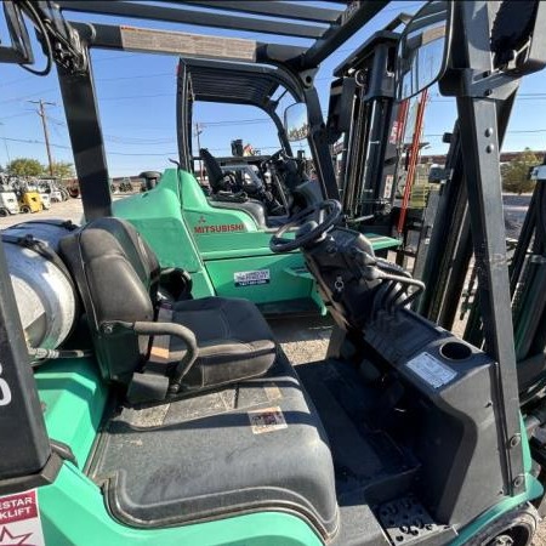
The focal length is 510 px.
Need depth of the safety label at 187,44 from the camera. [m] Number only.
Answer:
2.018
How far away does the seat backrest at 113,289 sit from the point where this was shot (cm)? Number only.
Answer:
143.5
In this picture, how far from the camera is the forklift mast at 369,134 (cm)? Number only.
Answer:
357.6
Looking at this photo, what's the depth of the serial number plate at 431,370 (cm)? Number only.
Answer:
142.7
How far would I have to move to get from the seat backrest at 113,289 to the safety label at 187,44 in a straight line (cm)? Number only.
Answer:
111.5
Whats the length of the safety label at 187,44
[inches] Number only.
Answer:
21.1
